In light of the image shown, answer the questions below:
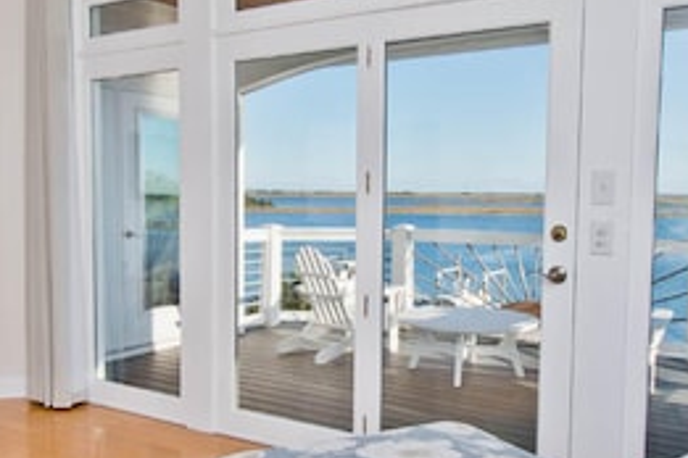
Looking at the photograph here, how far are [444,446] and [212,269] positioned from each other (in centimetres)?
184

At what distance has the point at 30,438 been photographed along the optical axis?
12.5ft

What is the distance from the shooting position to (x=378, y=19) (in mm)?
3290

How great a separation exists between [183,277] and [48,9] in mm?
1673

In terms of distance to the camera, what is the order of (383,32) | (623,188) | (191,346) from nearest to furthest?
(623,188) < (383,32) < (191,346)

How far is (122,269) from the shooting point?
435cm

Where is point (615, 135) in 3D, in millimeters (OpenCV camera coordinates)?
(927, -317, 2766)

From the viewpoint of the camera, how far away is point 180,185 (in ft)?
13.1

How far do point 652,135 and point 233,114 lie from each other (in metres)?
1.90

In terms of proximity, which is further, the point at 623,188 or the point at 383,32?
the point at 383,32

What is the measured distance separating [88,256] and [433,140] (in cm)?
222

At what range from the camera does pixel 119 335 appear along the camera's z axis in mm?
4380

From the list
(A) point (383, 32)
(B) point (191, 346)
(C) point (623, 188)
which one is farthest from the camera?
(B) point (191, 346)

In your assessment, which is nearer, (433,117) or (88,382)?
(433,117)

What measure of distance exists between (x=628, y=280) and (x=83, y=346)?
118 inches

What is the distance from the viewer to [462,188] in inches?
124

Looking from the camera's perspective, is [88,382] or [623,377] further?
[88,382]

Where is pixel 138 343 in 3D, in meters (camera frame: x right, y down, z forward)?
(-1.14, 0.64, 4.31)

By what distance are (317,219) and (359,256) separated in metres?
0.30

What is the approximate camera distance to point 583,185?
2832 millimetres

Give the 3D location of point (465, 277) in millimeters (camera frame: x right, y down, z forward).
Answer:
(481, 200, 3189)

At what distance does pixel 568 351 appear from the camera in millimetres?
2883

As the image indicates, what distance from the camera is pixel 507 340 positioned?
3089 mm
